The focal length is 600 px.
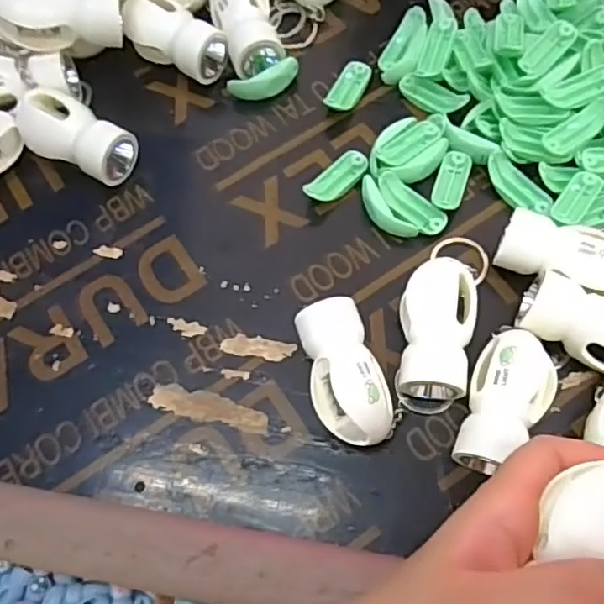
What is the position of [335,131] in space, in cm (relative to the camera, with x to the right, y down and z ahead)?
(1.9, -9.6, 35.2)

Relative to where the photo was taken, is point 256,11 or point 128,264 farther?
point 256,11

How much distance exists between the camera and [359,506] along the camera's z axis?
0.881 feet

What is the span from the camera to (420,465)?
274 mm

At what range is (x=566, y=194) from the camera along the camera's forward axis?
311mm

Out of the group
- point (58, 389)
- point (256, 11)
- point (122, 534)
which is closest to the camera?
point (122, 534)

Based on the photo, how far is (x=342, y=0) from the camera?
38.9cm

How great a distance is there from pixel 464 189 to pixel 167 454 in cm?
20.5

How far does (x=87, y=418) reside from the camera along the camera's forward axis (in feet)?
0.953

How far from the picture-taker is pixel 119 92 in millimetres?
371

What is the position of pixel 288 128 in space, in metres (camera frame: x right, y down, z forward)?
(-0.007, -0.099, 0.355)

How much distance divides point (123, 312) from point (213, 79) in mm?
153

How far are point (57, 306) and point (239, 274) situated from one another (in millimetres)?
96

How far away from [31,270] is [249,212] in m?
0.120

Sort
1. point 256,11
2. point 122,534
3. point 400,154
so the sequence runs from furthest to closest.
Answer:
point 256,11, point 400,154, point 122,534

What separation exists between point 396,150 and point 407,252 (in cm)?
5.5

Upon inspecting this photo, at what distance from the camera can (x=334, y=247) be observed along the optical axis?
12.70 inches

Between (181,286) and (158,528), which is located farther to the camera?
(181,286)

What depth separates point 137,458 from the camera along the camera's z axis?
0.927 ft

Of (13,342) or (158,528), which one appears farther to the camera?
(13,342)

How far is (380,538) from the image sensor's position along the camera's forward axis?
0.262 metres

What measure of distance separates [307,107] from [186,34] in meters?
0.076

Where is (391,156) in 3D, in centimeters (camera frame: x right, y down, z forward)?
(4.8, -7.6, 32.5)
